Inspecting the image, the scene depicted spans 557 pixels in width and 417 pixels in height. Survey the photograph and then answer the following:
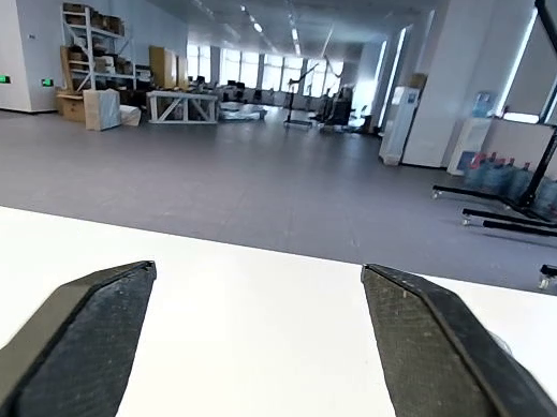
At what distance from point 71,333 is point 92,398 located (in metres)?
0.016

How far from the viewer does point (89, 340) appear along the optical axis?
0.208 ft

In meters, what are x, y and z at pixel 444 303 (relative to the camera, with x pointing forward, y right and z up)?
(0.065, 0.034, -0.019)

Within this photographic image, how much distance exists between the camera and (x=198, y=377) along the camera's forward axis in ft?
0.761

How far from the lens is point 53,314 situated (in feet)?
0.197

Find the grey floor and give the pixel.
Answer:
(192, 167)

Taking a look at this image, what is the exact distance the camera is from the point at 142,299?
8.9 cm

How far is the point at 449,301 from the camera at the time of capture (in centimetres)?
6.6

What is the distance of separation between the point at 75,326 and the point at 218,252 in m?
0.347

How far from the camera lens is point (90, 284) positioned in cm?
6.6

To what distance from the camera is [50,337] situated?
0.185 ft

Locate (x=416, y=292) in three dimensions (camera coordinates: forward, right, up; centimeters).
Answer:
(7.0, 3.0, -1.8)

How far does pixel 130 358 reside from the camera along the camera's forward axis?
78mm

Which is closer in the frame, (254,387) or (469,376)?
(469,376)

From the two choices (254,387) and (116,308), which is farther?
(254,387)

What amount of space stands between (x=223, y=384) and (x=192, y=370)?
1.07 inches
